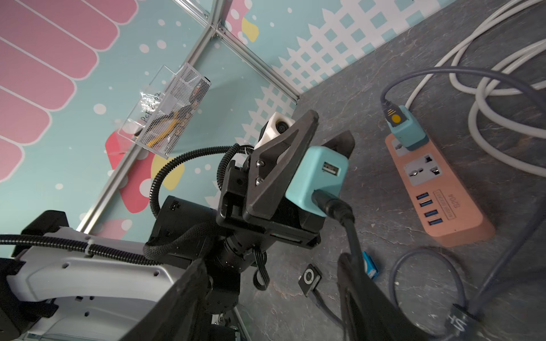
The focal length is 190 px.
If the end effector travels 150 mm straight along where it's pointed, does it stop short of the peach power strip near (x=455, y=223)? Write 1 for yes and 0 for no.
0
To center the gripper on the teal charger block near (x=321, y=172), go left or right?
right
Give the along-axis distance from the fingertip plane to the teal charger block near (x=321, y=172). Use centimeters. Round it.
about 4 cm
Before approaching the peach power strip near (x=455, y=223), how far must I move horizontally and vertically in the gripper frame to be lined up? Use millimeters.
187 mm to the right, 47 mm down
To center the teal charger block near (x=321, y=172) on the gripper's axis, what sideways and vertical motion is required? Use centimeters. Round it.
3 cm to the right, 3 cm up
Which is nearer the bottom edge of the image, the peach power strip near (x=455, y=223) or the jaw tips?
the jaw tips
